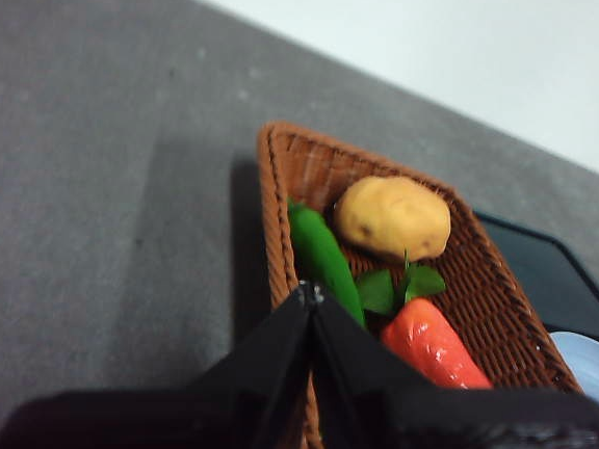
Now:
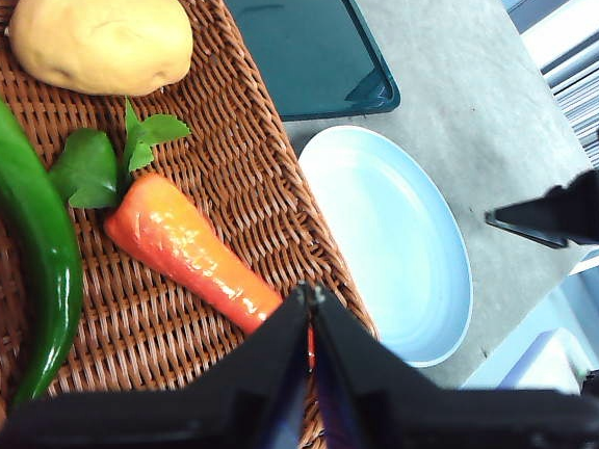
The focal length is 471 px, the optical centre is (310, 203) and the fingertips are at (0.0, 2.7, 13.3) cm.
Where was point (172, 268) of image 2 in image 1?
[434, 372]
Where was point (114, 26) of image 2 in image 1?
[405, 203]
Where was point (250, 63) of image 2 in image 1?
[495, 249]
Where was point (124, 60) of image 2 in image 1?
[407, 226]
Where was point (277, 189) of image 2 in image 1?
[524, 346]
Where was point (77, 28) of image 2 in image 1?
[383, 200]
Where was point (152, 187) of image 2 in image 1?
[423, 304]
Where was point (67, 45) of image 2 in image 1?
[374, 210]
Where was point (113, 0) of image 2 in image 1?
[407, 188]
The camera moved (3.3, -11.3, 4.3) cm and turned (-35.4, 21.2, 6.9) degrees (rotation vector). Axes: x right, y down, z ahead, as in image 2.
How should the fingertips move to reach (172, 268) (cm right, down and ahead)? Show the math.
Same point in image 1: (434, 372)
Lens distortion: small
With the camera's turn undone = (434, 372) rotated by (35.4, -21.2, -6.9) degrees = (252, 63)
Shift in y = 63 − 268 = -205 px
Pixels from centre = 63 − 203 = -140 px
Depth = (focal length × move down − pixels from centre × move ahead) ÷ shift = (471 × (-11.3) − (-140) × 4.3) ÷ (-205) = (-5322.3 − (-602)) ÷ (-205) = -4720.3 ÷ (-205) = 23.0 cm
Right of the camera = (x − centre x) × depth ÷ focal length = (172 − 310) × 23.0 ÷ 471 = -6.7 cm
Down from the camera = (y − centre y) × depth ÷ focal length = (268 − 203) × 23.0 ÷ 471 = 3.2 cm
From the fingertips = (right, down, depth) − fingertips = (-6.7, 3.2, 23.0) − (0.0, 2.7, 13.3) = (-6.7, 0.5, 9.7) cm
Between the fingers? no
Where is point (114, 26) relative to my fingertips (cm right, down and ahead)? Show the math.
Same point in image 1: (405, 203)
Lens distortion: small
With the camera's turn undone = (405, 203) rotated by (35.4, -21.2, -6.9) degrees = (202, -137)
Shift in y = -137 − 26 = -163 px
Pixels from centre = -137 − 203 = -340 px
Depth = (focal length × move down − pixels from centre × move ahead) ÷ shift = (471 × (-11.3) − (-340) × 4.3) ÷ (-163) = (-5322.3 − (-1462)) ÷ (-163) = -3860.3 ÷ (-163) = 23.7 cm
Right of the camera = (x − centre x) × depth ÷ focal length = (114 − 310) × 23.7 ÷ 471 = -9.9 cm
Down from the camera = (y − centre y) × depth ÷ focal length = (26 − 203) × 23.7 ÷ 471 = -8.9 cm
From the fingertips = (right, down, depth) − fingertips = (-9.9, -8.9, 23.7) − (0.0, 2.7, 13.3) = (-9.9, -11.6, 10.4) cm
Between the fingers? no
